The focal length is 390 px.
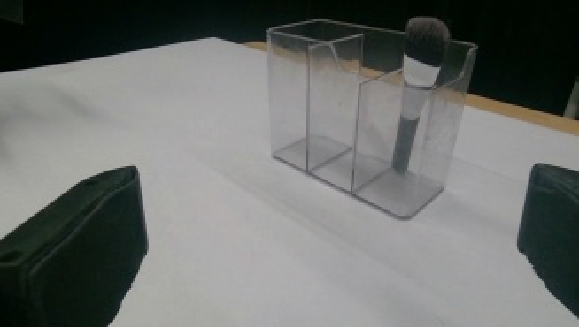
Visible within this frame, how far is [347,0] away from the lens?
1.502m

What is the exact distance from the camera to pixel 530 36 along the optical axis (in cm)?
173.4

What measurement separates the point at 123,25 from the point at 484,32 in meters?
1.656

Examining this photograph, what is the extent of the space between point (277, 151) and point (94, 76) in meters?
0.340

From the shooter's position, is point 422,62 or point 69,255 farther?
point 422,62

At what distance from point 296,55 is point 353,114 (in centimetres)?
5.7

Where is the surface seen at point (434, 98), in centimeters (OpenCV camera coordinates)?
(7.7, -3.5, 20.2)

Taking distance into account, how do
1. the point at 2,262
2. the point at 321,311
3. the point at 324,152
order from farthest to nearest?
the point at 324,152, the point at 321,311, the point at 2,262

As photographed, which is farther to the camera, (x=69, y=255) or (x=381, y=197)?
(x=381, y=197)

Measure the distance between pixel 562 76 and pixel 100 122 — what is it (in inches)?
77.94

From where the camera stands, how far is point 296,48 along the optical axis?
0.252 metres

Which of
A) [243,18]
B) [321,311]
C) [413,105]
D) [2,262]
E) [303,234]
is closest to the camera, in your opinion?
[2,262]

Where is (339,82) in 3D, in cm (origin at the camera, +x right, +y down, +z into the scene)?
(3.1, -5.0, 23.6)

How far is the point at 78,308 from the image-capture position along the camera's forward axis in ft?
0.215

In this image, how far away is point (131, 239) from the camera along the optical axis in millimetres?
82

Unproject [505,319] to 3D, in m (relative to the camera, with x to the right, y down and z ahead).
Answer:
(0.101, 0.073, 0.179)

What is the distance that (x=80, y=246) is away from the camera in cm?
6.6

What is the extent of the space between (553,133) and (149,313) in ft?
1.216

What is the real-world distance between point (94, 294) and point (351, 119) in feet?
0.629

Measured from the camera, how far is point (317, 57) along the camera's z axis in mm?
241

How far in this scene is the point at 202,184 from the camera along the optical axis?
28.2 centimetres

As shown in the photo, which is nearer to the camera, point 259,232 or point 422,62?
point 422,62

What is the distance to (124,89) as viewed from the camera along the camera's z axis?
0.468 meters
